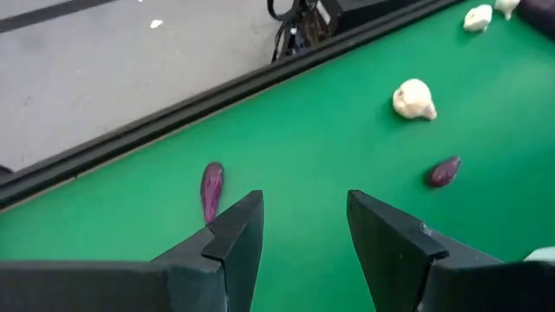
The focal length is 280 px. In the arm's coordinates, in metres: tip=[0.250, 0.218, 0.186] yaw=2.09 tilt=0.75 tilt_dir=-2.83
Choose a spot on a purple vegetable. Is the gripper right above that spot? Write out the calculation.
Purple vegetable: pixel (212, 190)
Spot straight below the gripper: (254, 245)
Offset right in the picture ~ -0.044 m
Offset up in the picture ~ 0.049 m
Picture right, in the arm's axes = (cos(yaw), sin(yaw)) = (cos(2.09), sin(2.09)) = (-0.496, 0.868)
Picture up, in the arm's axes = (-sin(yaw), cos(yaw)) = (-0.868, -0.496)
Move = offset right * picture right + offset up * picture up = -0.044 * (-0.496, 0.868) + 0.049 * (-0.868, -0.496) = (-0.021, -0.062) m
Target = tip + move = (0.250, 0.218) + (-0.021, -0.062) = (0.229, 0.156) m
Distance to move = sqrt((-0.021)**2 + (-0.062)**2) = 0.065 m
Lined up (within 0.02 m)? 0.065 >= 0.02, so no
